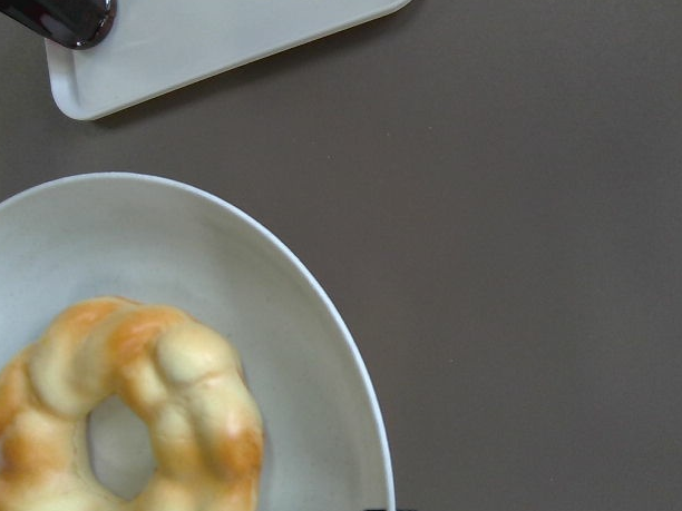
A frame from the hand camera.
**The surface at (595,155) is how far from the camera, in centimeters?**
28.5 centimeters

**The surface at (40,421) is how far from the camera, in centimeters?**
18.4 centimeters

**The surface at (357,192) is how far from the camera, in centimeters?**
33.1 centimeters

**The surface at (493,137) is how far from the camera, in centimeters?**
30.3 centimeters

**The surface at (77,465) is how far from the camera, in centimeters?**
18.7 centimeters

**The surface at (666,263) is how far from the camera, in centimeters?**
27.2 centimeters

